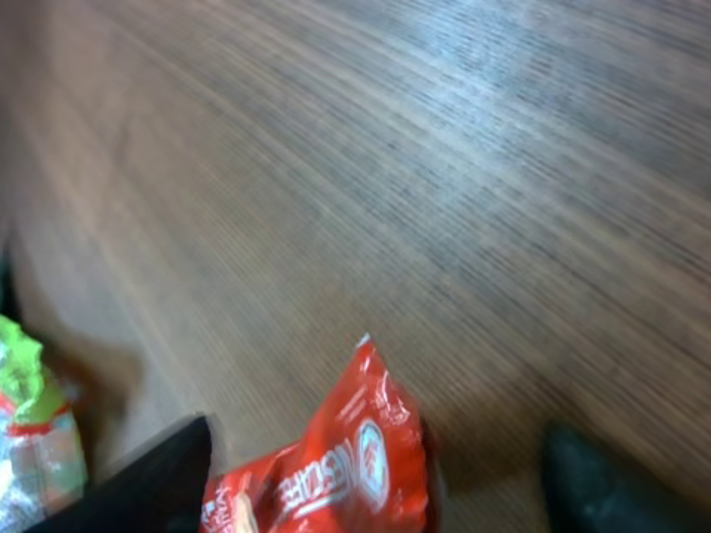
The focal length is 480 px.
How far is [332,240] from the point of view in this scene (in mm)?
137

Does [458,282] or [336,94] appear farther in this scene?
[336,94]

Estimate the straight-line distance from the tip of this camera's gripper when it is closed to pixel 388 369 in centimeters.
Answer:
3.0

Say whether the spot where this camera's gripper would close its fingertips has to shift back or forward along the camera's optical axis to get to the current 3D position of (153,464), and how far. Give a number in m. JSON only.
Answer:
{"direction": "back", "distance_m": 0.022}

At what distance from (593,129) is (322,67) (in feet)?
0.266

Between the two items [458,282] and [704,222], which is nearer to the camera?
[704,222]

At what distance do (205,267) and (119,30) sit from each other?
133 mm

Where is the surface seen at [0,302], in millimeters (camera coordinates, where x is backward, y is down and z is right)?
(-325, 24, -233)

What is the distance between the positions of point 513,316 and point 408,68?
0.220 ft

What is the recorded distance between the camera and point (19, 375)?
0.753 ft

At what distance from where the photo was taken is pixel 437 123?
0.115 metres

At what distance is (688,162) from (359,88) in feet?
0.269

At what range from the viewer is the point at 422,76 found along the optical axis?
0.118 metres

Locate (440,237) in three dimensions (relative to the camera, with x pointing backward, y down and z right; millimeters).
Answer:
(-114, -7, 20)

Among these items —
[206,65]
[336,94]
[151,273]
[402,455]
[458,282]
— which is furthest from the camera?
[151,273]

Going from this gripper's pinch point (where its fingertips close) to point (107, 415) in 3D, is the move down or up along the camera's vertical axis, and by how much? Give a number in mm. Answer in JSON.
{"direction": "down", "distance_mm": 35}

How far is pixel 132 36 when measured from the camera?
0.716 feet

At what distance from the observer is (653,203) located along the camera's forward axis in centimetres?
8.5

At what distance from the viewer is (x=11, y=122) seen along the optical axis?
1.082 feet

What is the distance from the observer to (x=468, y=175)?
110 mm

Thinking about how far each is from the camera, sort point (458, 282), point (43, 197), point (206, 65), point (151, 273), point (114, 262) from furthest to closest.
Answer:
point (43, 197) > point (114, 262) > point (151, 273) > point (206, 65) > point (458, 282)

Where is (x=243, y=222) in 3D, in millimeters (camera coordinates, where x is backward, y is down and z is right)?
(-163, -15, -37)

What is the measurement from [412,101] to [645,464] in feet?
0.307

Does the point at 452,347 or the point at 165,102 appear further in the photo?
the point at 165,102

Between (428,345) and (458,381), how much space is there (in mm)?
11

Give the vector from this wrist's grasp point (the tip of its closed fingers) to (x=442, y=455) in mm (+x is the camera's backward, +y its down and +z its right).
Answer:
(-18, 10, 16)

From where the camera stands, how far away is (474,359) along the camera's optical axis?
10.8 cm
